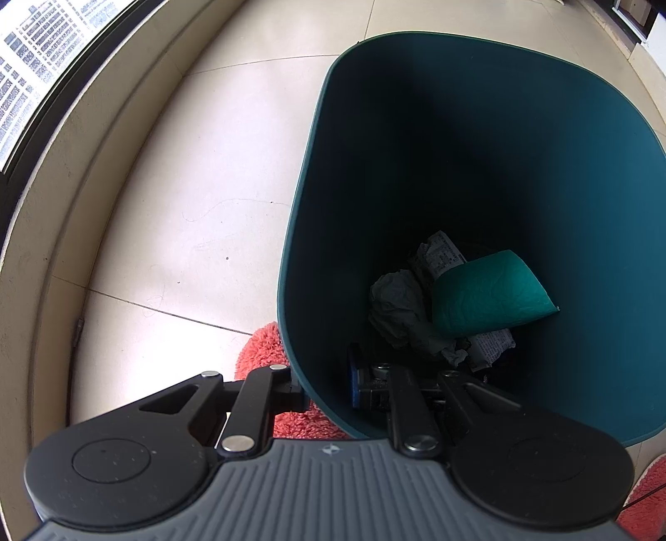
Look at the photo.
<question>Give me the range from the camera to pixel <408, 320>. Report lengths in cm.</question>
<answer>The depth is 37.2 cm.</answer>
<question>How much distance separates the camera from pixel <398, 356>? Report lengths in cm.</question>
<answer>That's 37.8 cm.</answer>
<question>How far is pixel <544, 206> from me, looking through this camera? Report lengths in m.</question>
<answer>Its depth is about 0.263 m.</answer>
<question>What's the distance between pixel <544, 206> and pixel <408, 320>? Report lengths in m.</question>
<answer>About 0.207 m.</answer>
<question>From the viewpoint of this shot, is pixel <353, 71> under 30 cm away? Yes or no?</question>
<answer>yes</answer>
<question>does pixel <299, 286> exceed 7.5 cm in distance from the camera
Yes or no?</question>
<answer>yes</answer>
